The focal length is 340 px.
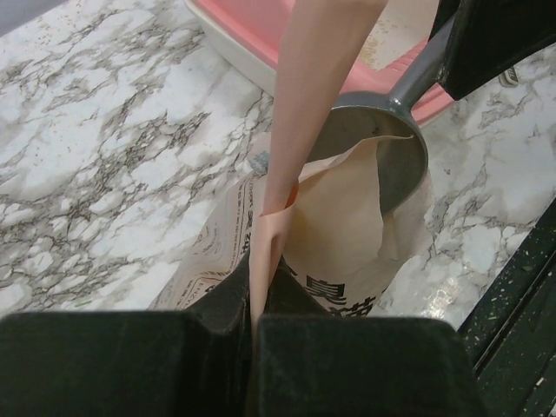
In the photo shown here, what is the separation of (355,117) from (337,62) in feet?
0.33

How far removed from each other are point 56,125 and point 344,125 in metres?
0.42

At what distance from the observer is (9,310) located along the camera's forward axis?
34.6cm

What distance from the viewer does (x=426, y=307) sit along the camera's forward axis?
0.34 m

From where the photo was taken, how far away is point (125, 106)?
44.4 centimetres

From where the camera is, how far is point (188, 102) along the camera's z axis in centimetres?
44.5

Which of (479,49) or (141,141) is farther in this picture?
(141,141)

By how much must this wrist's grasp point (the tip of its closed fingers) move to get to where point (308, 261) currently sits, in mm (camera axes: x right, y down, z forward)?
(19, 3, 0)

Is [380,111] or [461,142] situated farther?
[461,142]

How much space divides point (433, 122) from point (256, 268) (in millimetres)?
409

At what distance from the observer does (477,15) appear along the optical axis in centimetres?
12.2

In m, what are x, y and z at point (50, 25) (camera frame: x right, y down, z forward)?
(-0.344, -0.280, 0.504)

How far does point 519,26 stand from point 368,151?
0.230 feet

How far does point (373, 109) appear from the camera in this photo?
0.16 meters

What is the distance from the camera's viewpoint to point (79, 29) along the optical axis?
0.50 m

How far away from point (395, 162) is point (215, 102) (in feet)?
1.05

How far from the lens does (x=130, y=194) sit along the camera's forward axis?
395mm

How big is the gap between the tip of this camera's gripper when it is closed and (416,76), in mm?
109

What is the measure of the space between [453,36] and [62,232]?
40.7 cm

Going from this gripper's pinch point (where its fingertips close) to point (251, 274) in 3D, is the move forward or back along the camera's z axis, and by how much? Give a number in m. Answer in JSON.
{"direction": "back", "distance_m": 0.052}

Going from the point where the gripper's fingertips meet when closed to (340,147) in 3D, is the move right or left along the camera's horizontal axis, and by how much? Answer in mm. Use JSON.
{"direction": "right", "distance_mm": 38}

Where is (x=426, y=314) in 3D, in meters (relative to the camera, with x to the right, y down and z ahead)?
(0.148, 0.103, 0.340)

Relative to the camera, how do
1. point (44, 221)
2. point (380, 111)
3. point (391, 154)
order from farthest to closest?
point (44, 221)
point (391, 154)
point (380, 111)

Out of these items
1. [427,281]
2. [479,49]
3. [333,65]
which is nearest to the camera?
[333,65]

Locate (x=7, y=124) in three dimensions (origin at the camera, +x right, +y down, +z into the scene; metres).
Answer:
(-0.354, -0.114, 0.436)

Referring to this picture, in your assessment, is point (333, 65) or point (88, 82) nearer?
point (333, 65)

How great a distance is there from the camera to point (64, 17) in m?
0.51
